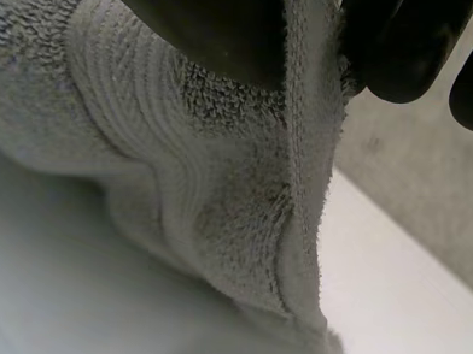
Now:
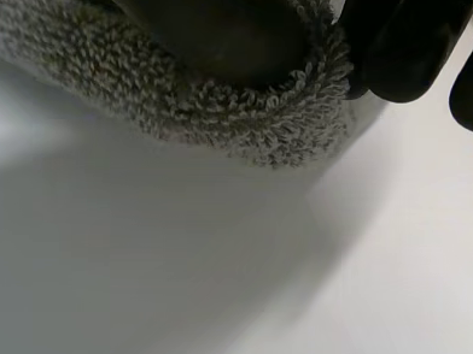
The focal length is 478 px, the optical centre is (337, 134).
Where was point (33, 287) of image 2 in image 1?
out of view
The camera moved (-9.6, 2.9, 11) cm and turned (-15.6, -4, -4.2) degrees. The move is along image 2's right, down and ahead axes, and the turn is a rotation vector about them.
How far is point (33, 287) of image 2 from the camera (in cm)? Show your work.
Same point in image 1: out of view, so can't triangulate
Estimated depth ≈ 13.4 cm
